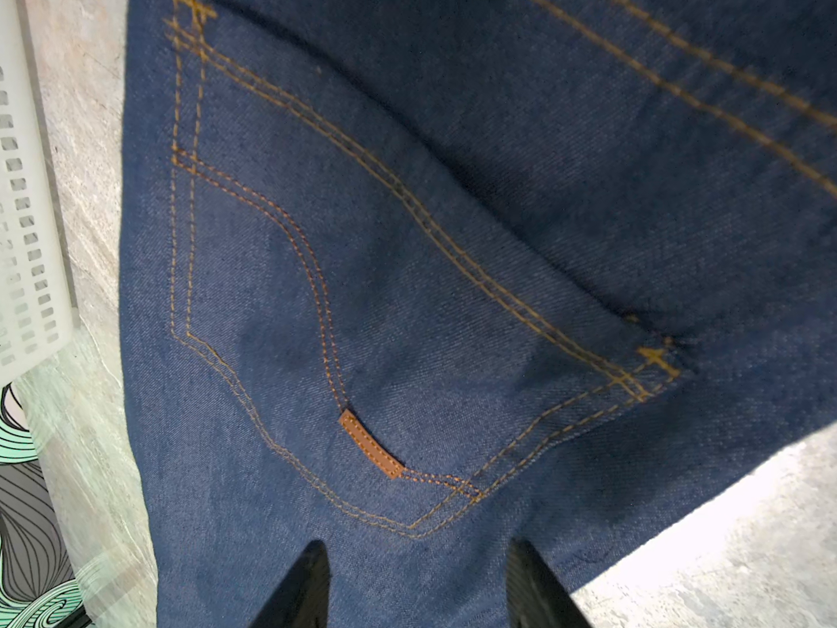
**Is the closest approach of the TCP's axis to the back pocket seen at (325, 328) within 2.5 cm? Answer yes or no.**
No

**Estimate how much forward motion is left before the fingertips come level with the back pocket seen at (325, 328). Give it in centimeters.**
Approx. 6.4 cm

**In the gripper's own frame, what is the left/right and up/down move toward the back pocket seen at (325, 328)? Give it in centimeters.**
3.0 cm to the left, then 3.0 cm up

